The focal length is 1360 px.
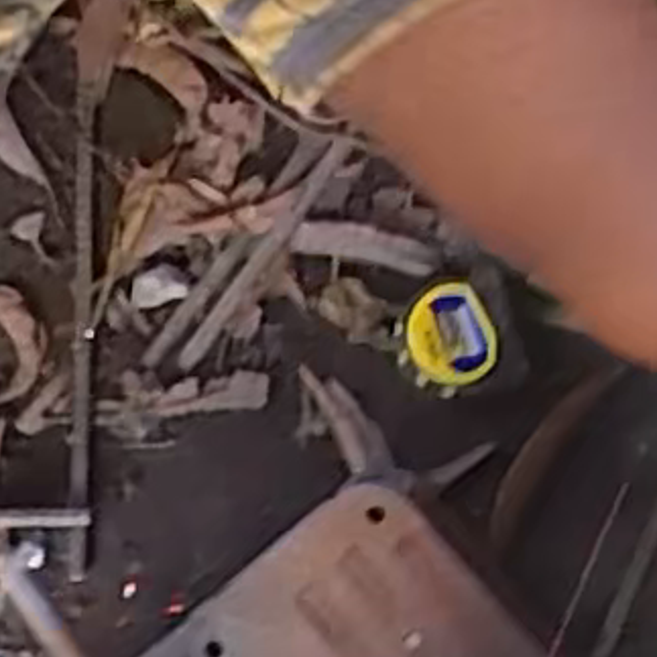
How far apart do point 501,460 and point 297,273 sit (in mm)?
163

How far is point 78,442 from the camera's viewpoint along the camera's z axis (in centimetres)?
79.1

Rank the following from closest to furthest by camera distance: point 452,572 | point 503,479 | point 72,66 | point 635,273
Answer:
point 635,273
point 452,572
point 503,479
point 72,66

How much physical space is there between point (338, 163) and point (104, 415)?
0.203 meters

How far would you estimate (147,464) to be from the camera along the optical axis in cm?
79.0

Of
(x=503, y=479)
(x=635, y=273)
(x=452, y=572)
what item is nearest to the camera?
(x=635, y=273)

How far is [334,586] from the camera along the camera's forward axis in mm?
668

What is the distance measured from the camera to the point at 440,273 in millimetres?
791

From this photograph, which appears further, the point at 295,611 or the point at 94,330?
the point at 94,330

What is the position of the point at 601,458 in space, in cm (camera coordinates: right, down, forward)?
(15.3, 7.3, 75.6)

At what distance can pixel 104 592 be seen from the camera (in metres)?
0.767

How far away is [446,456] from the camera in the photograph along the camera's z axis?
2.548 feet

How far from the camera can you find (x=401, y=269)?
79.8 cm

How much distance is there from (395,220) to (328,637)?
263 mm

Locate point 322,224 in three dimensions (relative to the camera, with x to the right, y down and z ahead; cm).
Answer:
(-0.4, -6.1, 80.9)

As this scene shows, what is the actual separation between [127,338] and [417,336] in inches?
6.84

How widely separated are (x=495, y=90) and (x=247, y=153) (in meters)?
0.330

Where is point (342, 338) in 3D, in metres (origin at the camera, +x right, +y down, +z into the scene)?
(0.008, 0.006, 0.798)

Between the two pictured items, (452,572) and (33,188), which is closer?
(452,572)

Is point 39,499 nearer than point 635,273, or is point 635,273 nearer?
point 635,273

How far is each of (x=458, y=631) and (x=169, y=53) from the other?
0.391 metres

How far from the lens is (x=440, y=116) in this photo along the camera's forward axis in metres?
0.523

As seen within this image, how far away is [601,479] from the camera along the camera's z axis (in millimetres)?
751
